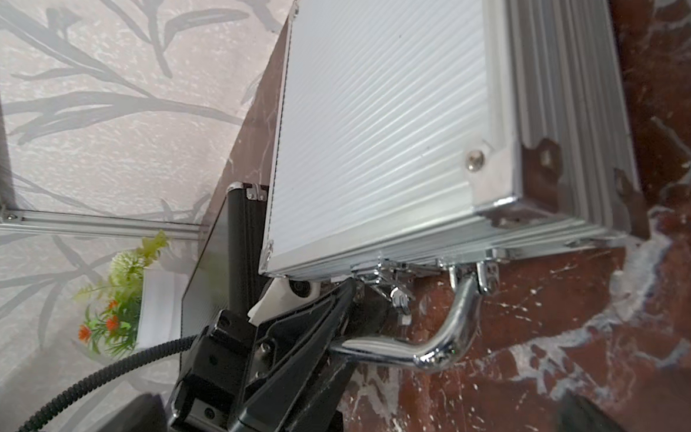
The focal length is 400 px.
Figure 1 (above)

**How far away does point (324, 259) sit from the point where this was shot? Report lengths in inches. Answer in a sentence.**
Point (324, 259) sits about 8.3 in away.

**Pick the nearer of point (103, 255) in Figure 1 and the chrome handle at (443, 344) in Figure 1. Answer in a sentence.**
The closer one is the chrome handle at (443, 344) in Figure 1.

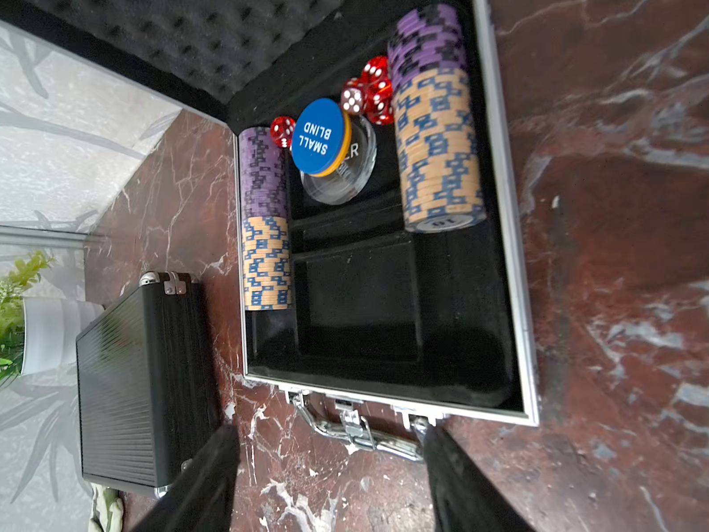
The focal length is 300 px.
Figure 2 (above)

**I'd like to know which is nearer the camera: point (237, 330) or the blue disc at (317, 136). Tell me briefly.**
The blue disc at (317, 136), by the look of it.

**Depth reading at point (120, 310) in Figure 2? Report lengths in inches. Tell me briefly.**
Approximately 12.9 in.

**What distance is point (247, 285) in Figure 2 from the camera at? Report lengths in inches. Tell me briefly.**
Looks like 8.9 in.

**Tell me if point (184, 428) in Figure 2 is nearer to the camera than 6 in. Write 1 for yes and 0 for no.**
0

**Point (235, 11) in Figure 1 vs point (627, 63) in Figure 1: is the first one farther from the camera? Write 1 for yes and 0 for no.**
1

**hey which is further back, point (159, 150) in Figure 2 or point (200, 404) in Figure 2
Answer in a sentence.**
Point (159, 150) in Figure 2 lies farther out.

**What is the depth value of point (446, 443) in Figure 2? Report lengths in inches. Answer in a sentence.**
Its depth is about 3.3 in.

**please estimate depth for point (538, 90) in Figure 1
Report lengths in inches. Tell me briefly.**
Roughly 4.5 in.

